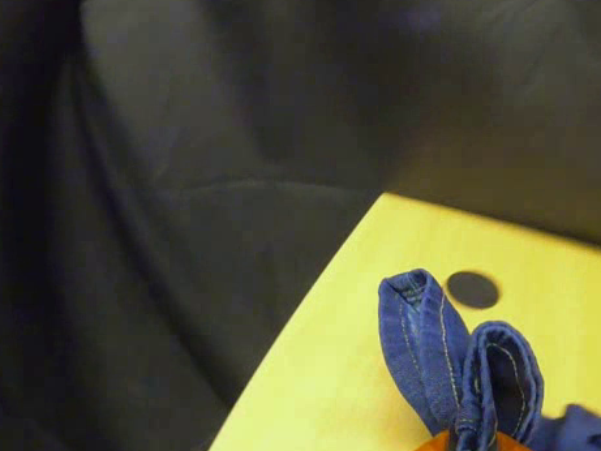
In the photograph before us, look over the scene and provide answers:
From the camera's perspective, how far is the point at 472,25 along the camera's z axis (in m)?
0.317

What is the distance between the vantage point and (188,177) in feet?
1.746

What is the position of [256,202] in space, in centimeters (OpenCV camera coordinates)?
(-5.6, -3.2, 51.4)

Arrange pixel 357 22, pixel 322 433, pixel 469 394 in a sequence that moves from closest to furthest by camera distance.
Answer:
pixel 469 394, pixel 322 433, pixel 357 22

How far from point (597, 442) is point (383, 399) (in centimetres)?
15.8

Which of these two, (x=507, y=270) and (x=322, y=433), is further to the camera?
(x=507, y=270)

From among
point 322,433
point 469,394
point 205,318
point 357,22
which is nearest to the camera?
point 469,394

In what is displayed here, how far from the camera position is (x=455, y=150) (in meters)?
0.404

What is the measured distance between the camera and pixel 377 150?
17.23 inches

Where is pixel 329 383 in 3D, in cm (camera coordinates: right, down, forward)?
(1.5, 13.2, 29.2)

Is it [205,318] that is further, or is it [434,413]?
[205,318]

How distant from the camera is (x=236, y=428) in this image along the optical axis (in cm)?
26.4

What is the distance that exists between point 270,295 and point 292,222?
0.129 m

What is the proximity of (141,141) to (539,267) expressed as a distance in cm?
54.0

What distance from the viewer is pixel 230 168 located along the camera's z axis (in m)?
0.504

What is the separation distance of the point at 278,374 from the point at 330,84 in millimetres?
312

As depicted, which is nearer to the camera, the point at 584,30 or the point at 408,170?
the point at 584,30

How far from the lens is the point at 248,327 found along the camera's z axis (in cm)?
60.8

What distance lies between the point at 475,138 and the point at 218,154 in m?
0.297

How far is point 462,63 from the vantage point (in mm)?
343

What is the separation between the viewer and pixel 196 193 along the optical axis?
0.538m

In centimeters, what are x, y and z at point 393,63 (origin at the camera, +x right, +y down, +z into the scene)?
(7.5, -17.9, 37.3)

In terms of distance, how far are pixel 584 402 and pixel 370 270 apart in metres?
0.240
